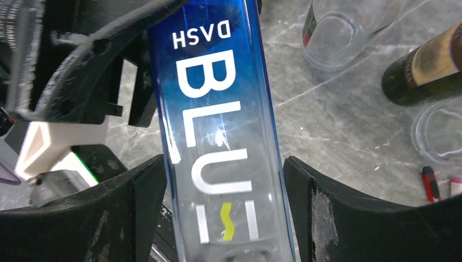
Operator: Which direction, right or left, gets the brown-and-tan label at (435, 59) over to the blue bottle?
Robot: left
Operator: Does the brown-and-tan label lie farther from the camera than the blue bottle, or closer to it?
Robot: farther
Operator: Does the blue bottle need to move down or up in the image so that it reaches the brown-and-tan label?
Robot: up
